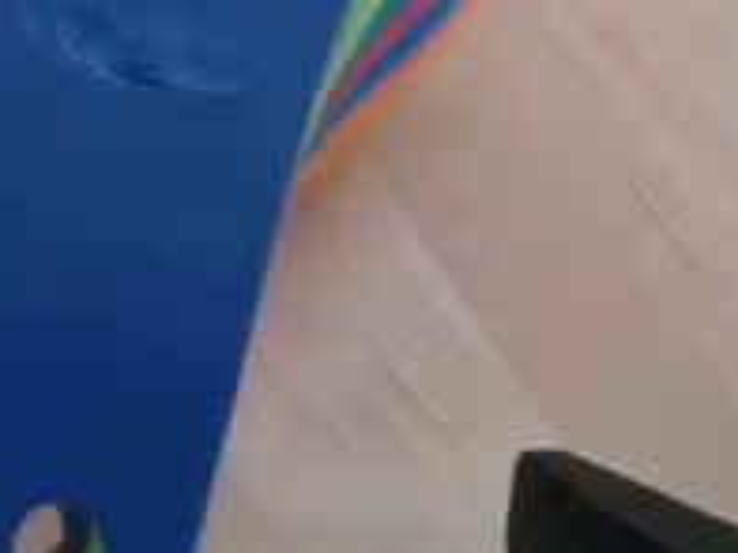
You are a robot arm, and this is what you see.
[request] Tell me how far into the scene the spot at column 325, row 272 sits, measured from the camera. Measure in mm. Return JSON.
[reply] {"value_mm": 209}
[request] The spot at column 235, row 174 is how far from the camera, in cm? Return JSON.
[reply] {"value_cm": 12.7}
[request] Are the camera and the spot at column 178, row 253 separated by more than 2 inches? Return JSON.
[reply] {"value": true}
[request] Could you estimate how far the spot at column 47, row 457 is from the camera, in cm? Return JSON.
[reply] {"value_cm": 12.4}
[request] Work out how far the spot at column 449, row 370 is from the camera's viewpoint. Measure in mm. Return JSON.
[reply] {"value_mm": 210}
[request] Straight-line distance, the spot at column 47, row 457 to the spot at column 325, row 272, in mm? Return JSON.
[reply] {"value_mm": 91}
